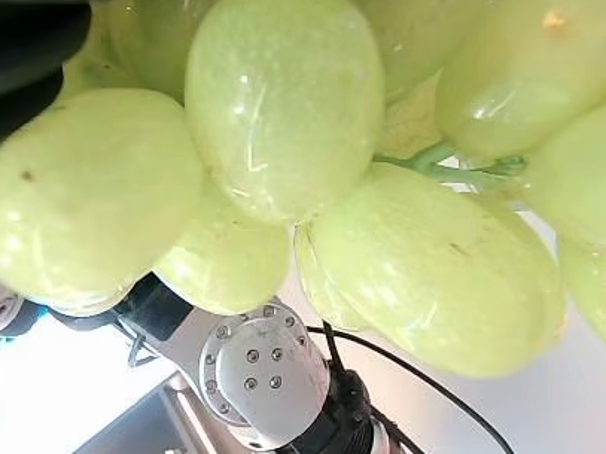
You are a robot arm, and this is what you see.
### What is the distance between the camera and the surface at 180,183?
Close to 2.4 inches.

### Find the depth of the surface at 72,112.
Estimated at 2.2 inches.

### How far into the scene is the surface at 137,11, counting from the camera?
That's 2.8 inches.

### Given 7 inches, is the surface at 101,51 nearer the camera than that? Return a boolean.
True

